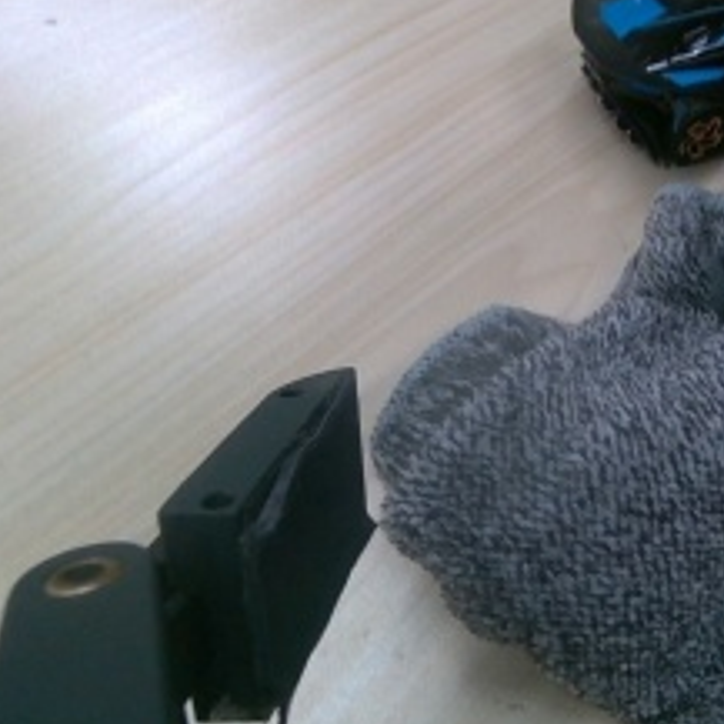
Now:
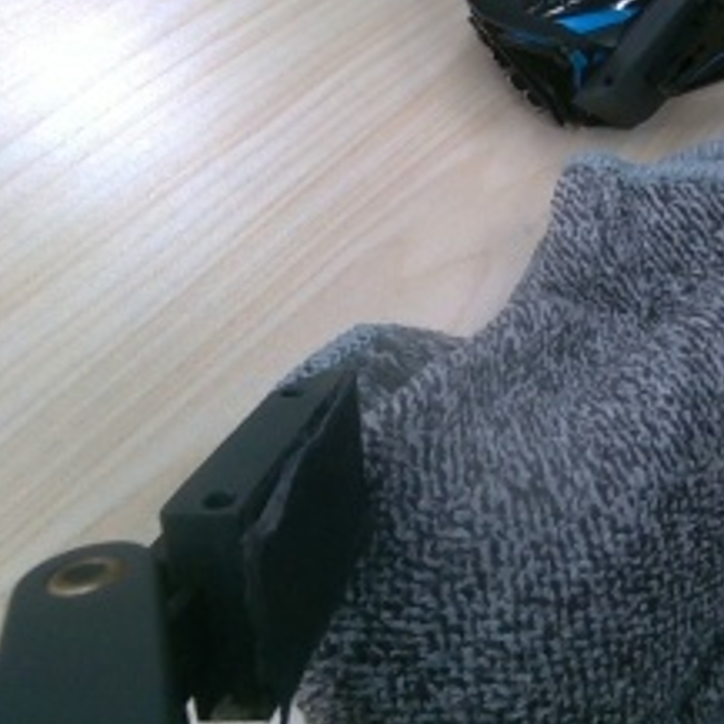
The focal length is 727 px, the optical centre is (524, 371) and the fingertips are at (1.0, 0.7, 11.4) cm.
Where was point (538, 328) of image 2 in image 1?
[634, 318]
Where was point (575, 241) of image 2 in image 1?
[664, 254]
